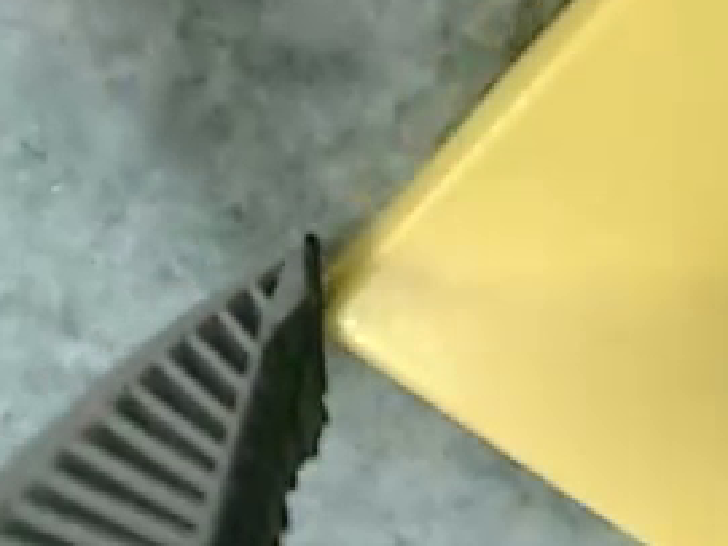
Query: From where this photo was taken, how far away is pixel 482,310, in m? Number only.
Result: 0.108
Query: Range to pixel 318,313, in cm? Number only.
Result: 10.9
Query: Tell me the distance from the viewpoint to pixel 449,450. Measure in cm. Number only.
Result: 12.8
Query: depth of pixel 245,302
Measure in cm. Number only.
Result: 10.8
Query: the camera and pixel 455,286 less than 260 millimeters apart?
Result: Yes
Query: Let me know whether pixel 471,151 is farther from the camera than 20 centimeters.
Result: No
